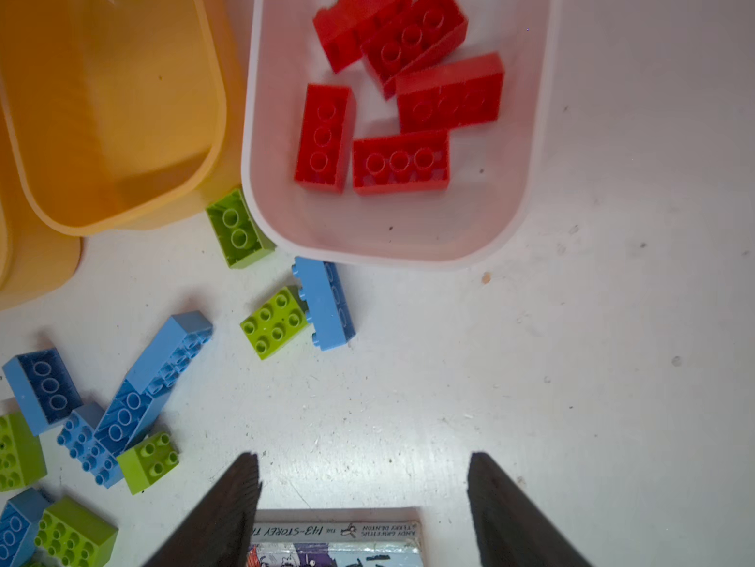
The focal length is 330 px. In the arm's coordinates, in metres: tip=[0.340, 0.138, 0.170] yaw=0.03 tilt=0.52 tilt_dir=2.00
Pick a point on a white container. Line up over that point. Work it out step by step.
White container: pixel (390, 237)
Going straight down, the gripper lands at: (400, 359)
Offset right in the picture ≈ -0.006 m
Offset up in the picture ≈ 0.085 m
Picture right, in the arm's axes = (cos(yaw), sin(yaw)) = (cos(0.03), sin(0.03)) = (1.000, 0.030)
Picture up, in the arm's axes = (-sin(yaw), cos(yaw)) = (-0.030, 1.000)
Move = offset right * picture right + offset up * picture up = -0.006 * (1.000, 0.030) + 0.085 * (-0.030, 1.000) = (-0.009, 0.085) m
Goal = tip + move = (0.340, 0.138) + (-0.009, 0.085) = (0.331, 0.223) m
Length of the move = sqrt((-0.009)^2 + 0.085^2) = 0.085 m
Lined up to begin with (within 0.02 m)? 0.085 >= 0.02, so no
